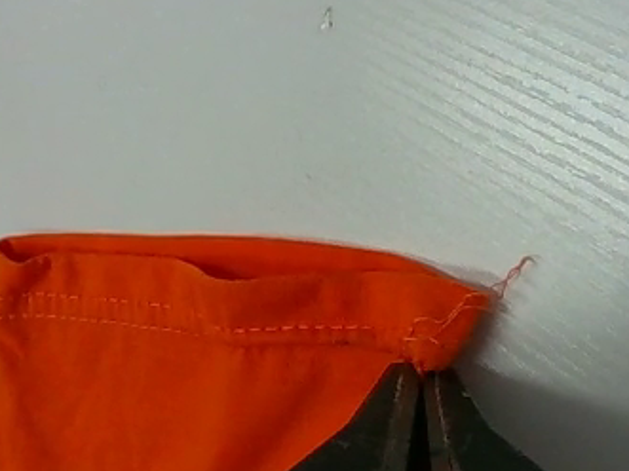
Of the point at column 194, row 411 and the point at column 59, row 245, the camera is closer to the point at column 194, row 411.
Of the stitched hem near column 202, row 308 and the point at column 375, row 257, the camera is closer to the point at column 375, row 257.
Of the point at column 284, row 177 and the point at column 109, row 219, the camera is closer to the point at column 284, row 177.
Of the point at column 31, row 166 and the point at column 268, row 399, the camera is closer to the point at column 268, row 399.
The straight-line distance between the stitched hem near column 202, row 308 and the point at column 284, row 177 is 36 mm.
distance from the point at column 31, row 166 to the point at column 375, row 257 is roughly 115 mm
